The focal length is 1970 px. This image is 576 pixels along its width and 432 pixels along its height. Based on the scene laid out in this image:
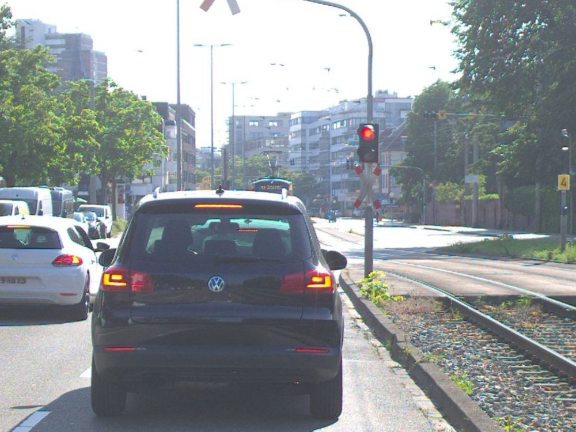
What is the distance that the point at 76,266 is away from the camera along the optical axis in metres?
25.8

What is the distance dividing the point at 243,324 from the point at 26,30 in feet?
222

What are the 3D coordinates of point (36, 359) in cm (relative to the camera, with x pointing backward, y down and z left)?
(-1912, 137, 244)

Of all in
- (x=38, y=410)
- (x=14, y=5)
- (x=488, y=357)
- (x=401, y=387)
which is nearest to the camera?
(x=38, y=410)

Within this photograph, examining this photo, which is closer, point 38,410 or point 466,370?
point 38,410

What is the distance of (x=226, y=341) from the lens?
44.4 ft

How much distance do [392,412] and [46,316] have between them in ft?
38.7

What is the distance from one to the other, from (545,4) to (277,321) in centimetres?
6709

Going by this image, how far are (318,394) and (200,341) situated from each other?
3.49ft

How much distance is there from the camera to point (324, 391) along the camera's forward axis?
14.1 m

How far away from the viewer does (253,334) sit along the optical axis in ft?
44.3

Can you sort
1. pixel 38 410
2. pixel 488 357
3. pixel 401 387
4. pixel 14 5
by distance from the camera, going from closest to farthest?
pixel 38 410 < pixel 401 387 < pixel 488 357 < pixel 14 5

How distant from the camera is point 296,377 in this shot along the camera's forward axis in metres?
13.6

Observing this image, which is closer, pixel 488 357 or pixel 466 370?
pixel 466 370

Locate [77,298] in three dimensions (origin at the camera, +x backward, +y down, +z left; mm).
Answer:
(-25827, 1066, 2754)

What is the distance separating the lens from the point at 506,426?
12903mm

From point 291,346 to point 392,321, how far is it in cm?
1251

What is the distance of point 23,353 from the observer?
786 inches

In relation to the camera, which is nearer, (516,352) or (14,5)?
(516,352)

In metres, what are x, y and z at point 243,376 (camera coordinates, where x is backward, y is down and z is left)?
(-13.61, 1.11, 0.30)

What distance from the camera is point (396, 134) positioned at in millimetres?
36940

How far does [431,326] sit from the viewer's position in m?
24.1

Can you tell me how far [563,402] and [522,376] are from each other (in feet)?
7.55
